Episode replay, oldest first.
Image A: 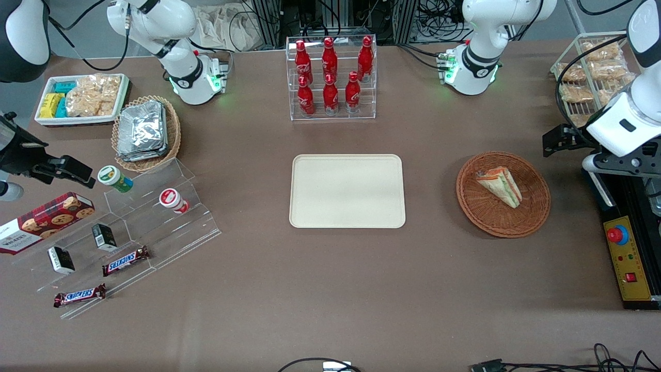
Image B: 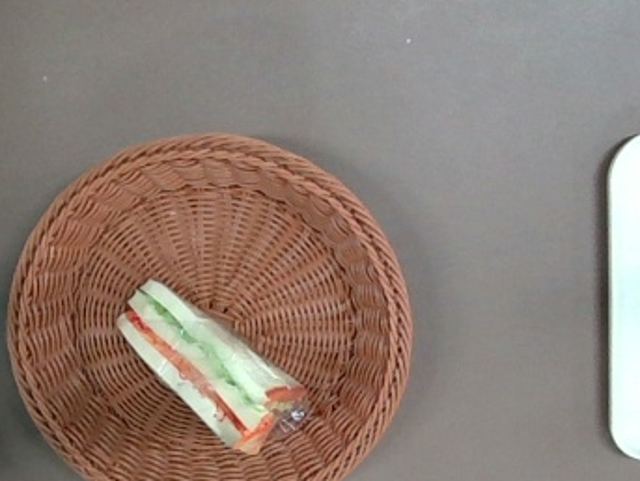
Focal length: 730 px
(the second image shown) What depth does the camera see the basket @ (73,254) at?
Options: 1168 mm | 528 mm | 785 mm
528 mm
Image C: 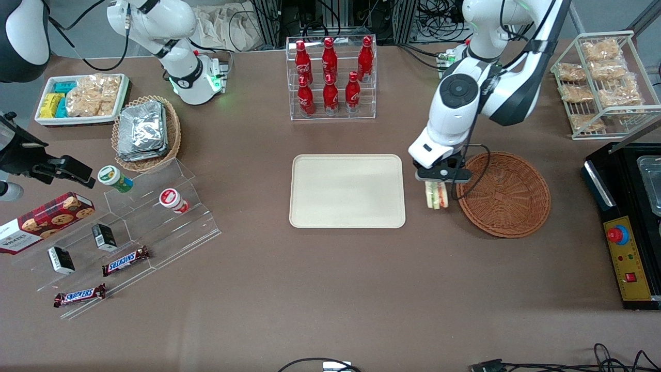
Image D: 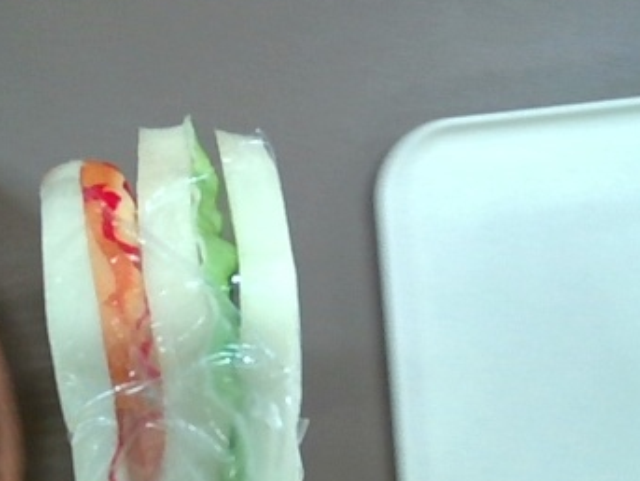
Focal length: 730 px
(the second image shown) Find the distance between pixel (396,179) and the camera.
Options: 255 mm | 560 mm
560 mm
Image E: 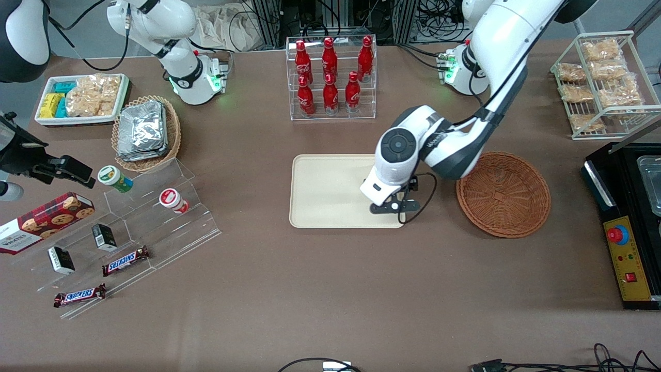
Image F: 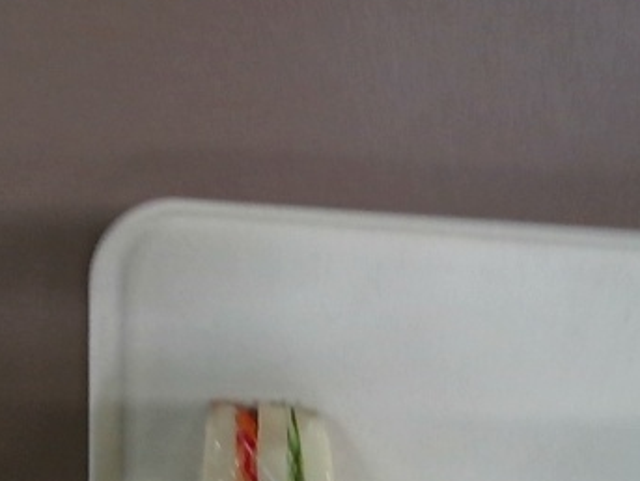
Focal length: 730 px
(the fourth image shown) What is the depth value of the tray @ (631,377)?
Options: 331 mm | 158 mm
331 mm
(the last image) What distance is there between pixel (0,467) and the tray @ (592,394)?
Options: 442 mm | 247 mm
247 mm
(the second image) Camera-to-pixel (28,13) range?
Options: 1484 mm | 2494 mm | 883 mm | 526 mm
526 mm
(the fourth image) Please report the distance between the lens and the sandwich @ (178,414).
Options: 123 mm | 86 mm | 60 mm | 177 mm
123 mm
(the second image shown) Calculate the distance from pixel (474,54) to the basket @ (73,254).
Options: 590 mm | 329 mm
329 mm
